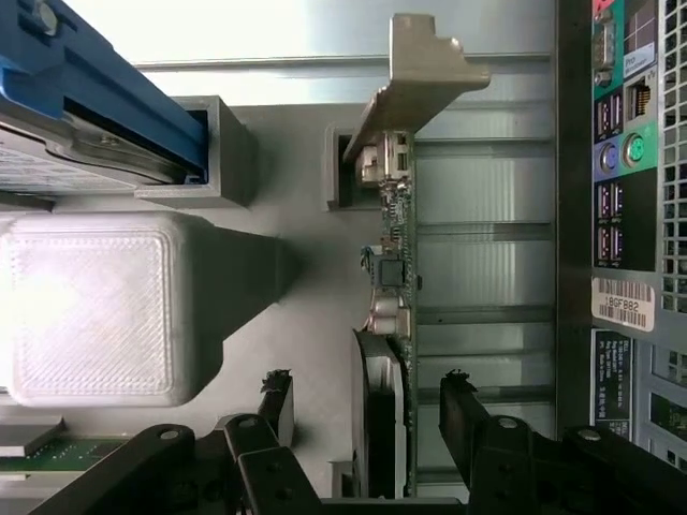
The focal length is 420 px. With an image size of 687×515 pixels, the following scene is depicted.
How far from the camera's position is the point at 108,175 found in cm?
13.7

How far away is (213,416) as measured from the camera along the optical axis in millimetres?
201

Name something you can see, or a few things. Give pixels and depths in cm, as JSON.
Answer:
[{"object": "gpu", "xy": [395, 269], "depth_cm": 12.6}]

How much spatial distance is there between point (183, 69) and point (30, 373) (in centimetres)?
18.2

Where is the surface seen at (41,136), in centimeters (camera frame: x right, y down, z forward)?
(-6.6, -2.7, 9.1)

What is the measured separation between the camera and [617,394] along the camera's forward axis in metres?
0.186

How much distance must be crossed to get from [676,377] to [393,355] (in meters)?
0.123

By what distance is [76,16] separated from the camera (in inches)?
3.31

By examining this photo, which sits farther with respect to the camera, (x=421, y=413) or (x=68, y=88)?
(x=421, y=413)

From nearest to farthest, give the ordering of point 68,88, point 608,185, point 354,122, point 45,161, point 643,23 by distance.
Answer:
point 68,88 < point 45,161 < point 643,23 < point 608,185 < point 354,122

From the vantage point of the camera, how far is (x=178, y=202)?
0.172 metres

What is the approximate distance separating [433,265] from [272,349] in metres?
0.086

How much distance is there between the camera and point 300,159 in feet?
0.647

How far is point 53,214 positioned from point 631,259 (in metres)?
0.181

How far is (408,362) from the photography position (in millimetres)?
124

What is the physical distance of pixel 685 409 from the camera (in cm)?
16.0

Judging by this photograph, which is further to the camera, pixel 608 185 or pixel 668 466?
pixel 608 185

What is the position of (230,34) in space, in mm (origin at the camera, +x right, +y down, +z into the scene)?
(-53, -109, 199)
